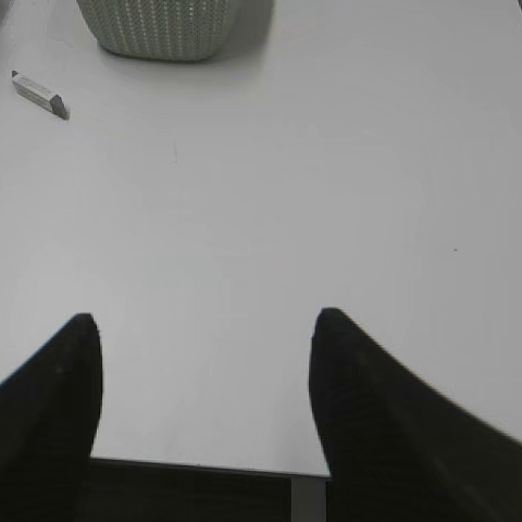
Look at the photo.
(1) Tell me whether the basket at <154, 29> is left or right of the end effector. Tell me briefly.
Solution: Left!
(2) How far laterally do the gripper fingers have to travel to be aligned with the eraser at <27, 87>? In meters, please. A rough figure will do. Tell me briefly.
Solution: 0.14 metres left, approximately.
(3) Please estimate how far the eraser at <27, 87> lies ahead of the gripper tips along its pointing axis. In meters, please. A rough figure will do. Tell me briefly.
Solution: Looks like 0.36 metres.
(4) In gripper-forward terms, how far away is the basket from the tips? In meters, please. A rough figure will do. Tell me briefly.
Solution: Looks like 0.38 metres.
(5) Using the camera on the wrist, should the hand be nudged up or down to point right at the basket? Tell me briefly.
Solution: Up, in the camera frame.
